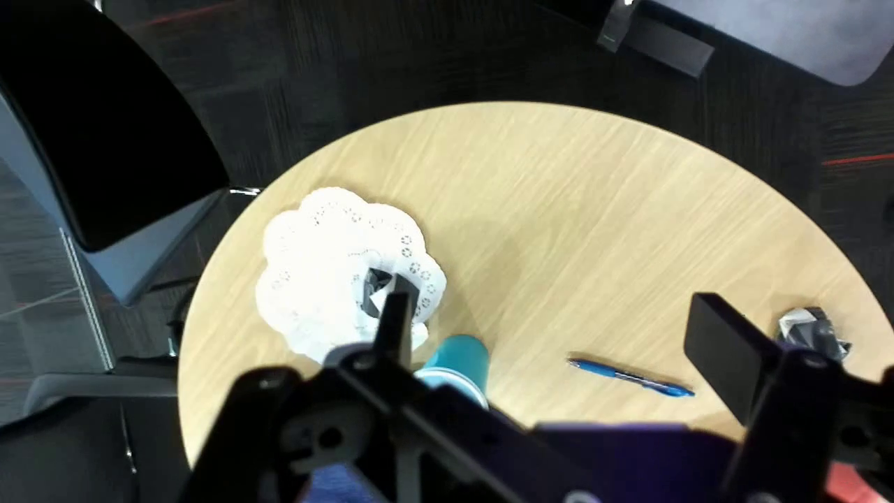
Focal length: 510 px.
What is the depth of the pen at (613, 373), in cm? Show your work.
Physical size: about 14.2 cm
Edges: (567, 361), (693, 396)
Size in the image = sqrt((693 - 567)^2 + (396 - 361)^2) = 131 px
Depth = focal length * physical size / size in the image = 510 * 14.2 / 131 = 55.3 cm
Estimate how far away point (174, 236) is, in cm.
100.4
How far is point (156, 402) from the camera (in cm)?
125.8
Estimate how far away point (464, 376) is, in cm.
50.1
